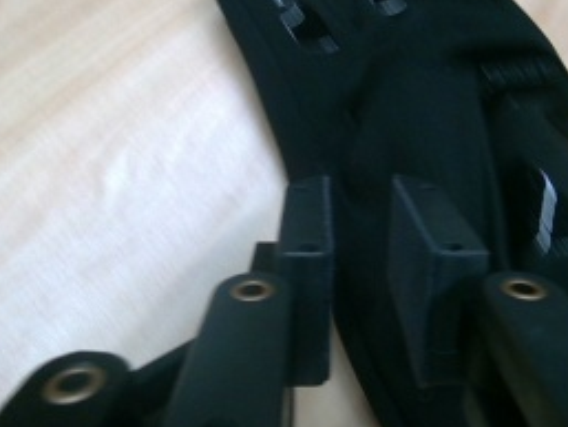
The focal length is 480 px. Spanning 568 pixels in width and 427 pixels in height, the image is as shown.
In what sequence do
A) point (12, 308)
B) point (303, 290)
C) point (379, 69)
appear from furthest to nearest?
point (379, 69) → point (12, 308) → point (303, 290)

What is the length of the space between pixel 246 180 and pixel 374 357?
6.2 cm

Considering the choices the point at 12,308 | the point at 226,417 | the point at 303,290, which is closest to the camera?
the point at 226,417

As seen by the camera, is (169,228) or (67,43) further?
(67,43)

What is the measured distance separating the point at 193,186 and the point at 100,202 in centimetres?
2.5

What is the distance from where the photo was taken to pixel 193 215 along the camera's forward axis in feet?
0.445

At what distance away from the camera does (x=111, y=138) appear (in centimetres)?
14.4

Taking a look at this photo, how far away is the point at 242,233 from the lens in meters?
0.134

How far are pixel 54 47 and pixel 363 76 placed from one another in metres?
0.096

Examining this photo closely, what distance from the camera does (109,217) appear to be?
0.135 m

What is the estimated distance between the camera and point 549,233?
128 millimetres

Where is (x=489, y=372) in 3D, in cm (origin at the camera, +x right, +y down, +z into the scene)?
(3.1, 2.4, 6.9)

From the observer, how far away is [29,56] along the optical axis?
15.4cm

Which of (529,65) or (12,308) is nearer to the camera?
(12,308)

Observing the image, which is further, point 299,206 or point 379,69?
point 379,69

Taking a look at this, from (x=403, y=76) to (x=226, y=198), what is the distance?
6.6 centimetres

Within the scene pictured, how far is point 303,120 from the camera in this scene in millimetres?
137

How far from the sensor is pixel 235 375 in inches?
2.28

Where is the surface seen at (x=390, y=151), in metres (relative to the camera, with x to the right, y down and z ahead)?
(0.029, -0.017, 0.129)

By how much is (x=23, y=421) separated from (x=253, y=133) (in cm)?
10.4

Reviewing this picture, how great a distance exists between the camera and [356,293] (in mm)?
116

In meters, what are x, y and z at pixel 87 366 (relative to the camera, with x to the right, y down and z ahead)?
(-0.026, 0.020, 0.065)
